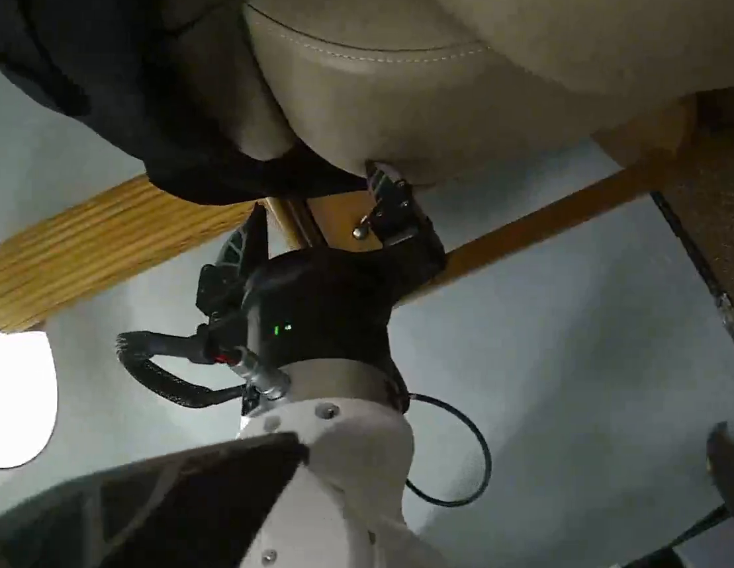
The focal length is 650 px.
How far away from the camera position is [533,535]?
1039mm

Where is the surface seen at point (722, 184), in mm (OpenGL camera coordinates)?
(560, 162, -941)

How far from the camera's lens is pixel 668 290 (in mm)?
1132

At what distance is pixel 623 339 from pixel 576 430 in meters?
0.19

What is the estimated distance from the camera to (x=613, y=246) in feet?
3.85

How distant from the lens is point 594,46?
26.4 centimetres

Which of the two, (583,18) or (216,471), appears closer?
(216,471)

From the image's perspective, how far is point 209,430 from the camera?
1.18 meters

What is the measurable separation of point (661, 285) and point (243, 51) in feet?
3.22

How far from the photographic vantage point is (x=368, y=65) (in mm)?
337

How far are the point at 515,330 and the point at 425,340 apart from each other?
0.17 metres

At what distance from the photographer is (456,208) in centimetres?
120.4

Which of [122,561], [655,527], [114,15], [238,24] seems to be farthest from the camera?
[655,527]

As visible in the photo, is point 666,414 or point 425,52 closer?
point 425,52

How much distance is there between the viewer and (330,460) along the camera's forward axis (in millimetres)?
265

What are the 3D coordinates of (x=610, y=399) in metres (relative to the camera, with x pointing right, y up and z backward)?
(0.422, -0.207, -1.087)

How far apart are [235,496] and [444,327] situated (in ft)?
3.56

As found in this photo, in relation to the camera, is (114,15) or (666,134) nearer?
(114,15)

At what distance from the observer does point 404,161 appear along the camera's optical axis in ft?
1.35

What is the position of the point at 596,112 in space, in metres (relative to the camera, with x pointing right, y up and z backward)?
(0.145, 0.113, -0.398)

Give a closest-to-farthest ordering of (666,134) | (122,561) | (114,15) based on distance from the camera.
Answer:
(122,561) < (114,15) < (666,134)

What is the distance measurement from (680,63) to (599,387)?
917 mm

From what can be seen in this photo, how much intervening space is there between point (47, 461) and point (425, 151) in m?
1.10
